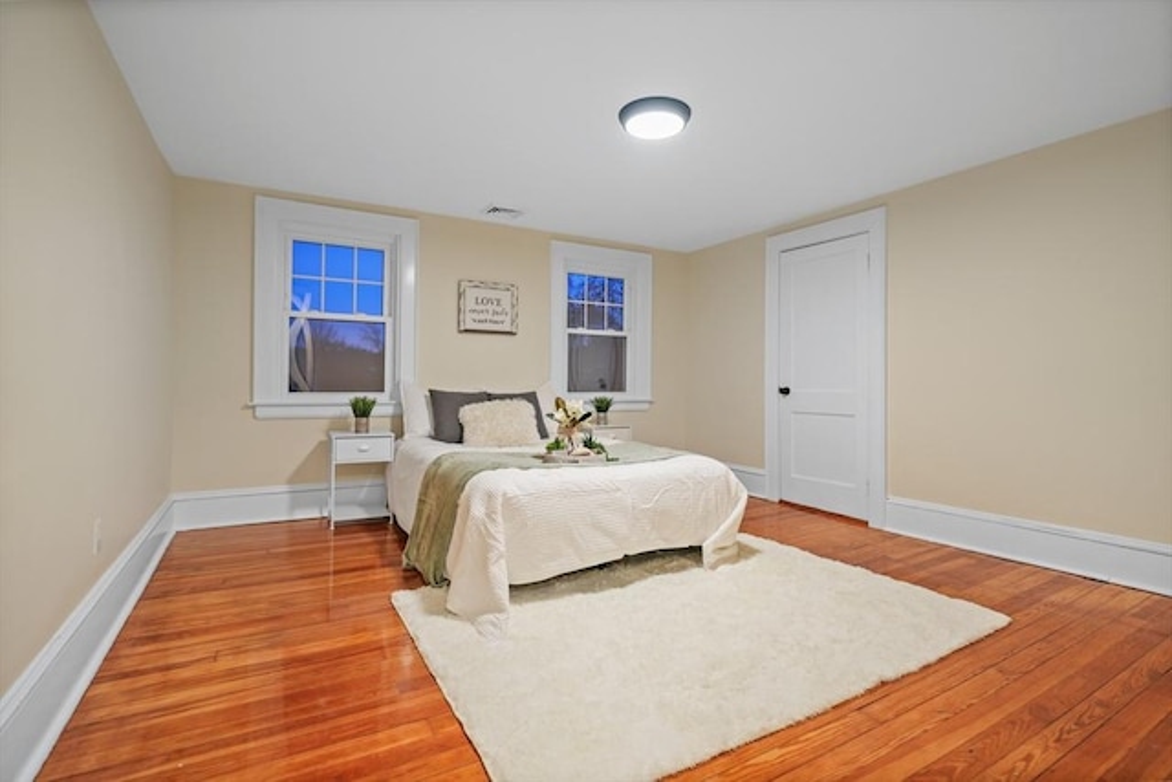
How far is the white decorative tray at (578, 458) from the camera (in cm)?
297.8
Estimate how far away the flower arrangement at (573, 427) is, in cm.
307.2
